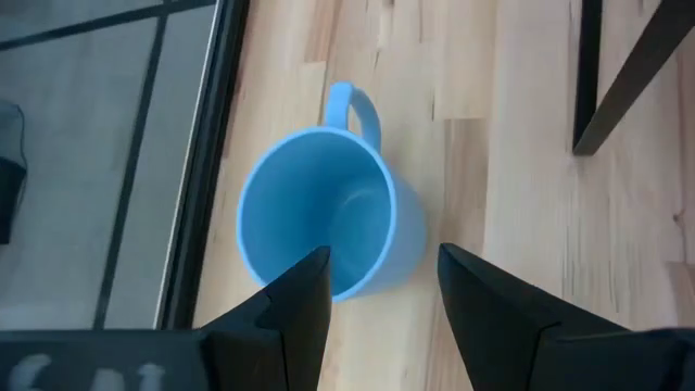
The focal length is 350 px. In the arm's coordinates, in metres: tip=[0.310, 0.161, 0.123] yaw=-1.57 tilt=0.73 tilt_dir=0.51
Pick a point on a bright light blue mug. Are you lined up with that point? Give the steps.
Bright light blue mug: at (324, 194)
Going straight down, the gripper lands at: (449, 280)
Offset right in the picture: about -0.074 m
Offset up in the picture: about 0.057 m
Picture right, in the arm's axes = (cos(yaw), sin(yaw)) = (cos(-1.57), sin(-1.57)) = (0.001, -1.000)
Picture up, in the arm's axes = (-sin(yaw), cos(yaw)) = (1.000, 0.001)
Move = offset right * picture right + offset up * picture up = -0.074 * (0.001, -1.000) + 0.057 * (1.000, 0.001) = (0.057, 0.074) m
Goal = tip + move = (0.310, 0.161) + (0.057, 0.074) = (0.367, 0.235) m
Distance to move = sqrt(0.057^2 + 0.074^2) = 0.093 m
Lined up (within 0.02 m)? 0.093 >= 0.02, so no
